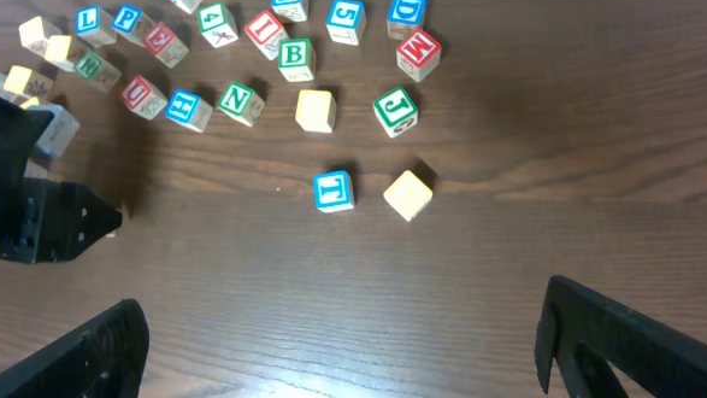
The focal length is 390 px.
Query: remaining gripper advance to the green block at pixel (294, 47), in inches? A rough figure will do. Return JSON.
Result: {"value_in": 13}
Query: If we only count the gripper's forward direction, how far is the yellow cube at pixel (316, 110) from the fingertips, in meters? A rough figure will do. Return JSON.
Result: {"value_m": 0.28}
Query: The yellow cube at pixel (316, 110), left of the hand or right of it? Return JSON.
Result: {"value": "left"}
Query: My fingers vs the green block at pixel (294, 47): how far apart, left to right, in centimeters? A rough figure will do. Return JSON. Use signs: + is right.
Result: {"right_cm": -4}
